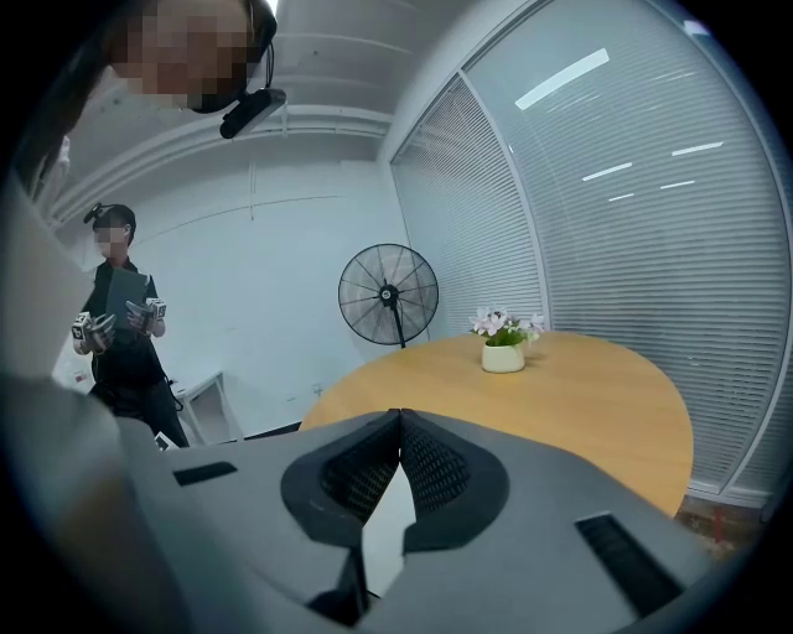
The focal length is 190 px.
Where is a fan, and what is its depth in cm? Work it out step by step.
Pixel: (389, 285)
Endpoints: (343, 271), (433, 316)
Span in pixels = sqrt((433 - 343)**2 + (316 - 271)**2) = 101 px
Actual span ~ 74.6 cm
Distance = focal length * actual span / span in pixels = 190 * 74.6 / 101 = 140.3 cm
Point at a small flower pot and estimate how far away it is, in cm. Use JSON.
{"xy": [499, 359], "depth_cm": 47.6}
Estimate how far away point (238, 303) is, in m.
1.271
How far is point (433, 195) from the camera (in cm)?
123.1
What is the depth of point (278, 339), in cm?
140.5
